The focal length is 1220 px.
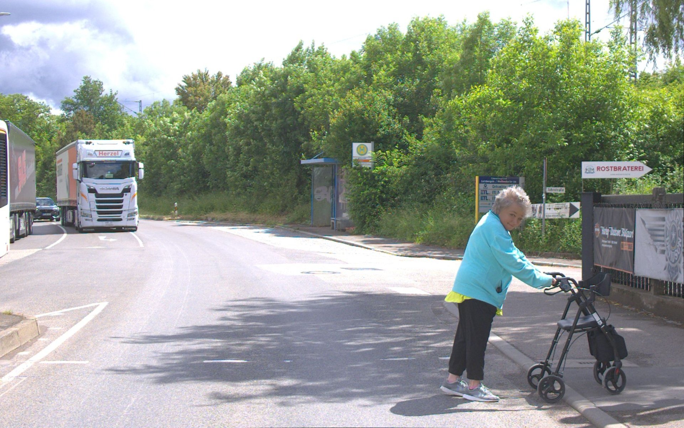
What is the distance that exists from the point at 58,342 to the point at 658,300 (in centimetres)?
685

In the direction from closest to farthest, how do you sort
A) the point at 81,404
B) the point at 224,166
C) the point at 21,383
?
the point at 81,404, the point at 21,383, the point at 224,166

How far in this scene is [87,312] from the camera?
15405mm

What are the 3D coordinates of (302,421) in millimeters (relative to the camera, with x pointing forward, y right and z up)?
(8094, -246, -1392)

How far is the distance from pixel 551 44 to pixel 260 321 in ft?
74.5

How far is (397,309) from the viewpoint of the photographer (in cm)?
1586

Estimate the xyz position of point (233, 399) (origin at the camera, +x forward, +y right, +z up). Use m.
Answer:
(8.96, -0.78, -1.38)

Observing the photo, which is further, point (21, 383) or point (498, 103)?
point (498, 103)

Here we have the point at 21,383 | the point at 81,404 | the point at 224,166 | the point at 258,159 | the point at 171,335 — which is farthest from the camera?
the point at 224,166

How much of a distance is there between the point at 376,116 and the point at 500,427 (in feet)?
126

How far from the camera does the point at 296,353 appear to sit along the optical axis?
11523 millimetres

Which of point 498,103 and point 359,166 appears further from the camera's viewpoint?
point 359,166

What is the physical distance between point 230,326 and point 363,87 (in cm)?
3707

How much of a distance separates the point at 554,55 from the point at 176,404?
27310mm

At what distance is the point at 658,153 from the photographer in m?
37.3

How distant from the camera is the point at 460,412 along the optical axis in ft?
27.9

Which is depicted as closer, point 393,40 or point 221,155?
point 393,40

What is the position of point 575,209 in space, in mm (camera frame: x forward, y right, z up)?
(33941, 6552, 18)

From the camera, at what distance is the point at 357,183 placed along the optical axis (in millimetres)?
47092

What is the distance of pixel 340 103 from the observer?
2173 inches

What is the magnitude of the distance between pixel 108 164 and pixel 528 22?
21.6 m

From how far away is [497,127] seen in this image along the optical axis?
37755 mm

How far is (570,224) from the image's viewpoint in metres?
33.9
